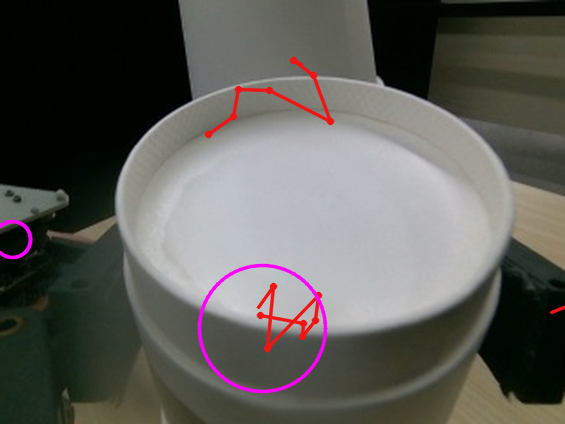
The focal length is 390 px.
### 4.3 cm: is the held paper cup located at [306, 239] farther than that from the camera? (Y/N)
Y

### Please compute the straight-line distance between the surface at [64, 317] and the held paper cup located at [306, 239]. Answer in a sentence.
The distance of the surface at [64, 317] from the held paper cup located at [306, 239] is about 4.4 cm.

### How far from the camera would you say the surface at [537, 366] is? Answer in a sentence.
Along the camera's viewing axis, the surface at [537, 366] is 7.3 cm out.

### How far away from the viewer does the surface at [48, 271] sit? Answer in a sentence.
The distance from the camera to the surface at [48, 271] comes out to 25.1 cm.

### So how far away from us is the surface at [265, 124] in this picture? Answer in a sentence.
The distance from the camera to the surface at [265, 124] is 9.0 cm.

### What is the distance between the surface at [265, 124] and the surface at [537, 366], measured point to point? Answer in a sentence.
The surface at [537, 366] lies at a distance from the surface at [265, 124] of about 7.3 cm.

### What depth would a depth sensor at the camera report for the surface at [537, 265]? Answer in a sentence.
The estimated depth of the surface at [537, 265] from the camera is 7.5 cm.

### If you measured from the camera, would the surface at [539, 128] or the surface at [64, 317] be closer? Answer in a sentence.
From the camera's viewpoint, the closer of the surface at [539, 128] and the surface at [64, 317] is the surface at [64, 317].

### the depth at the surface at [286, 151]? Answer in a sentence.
From the lens, the surface at [286, 151] is about 8.4 cm away.

